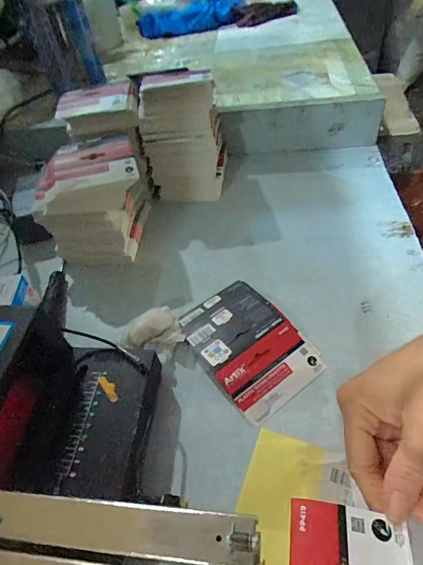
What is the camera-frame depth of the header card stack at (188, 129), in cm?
57.1
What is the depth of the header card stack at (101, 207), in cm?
51.0
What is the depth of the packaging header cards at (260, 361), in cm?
40.5
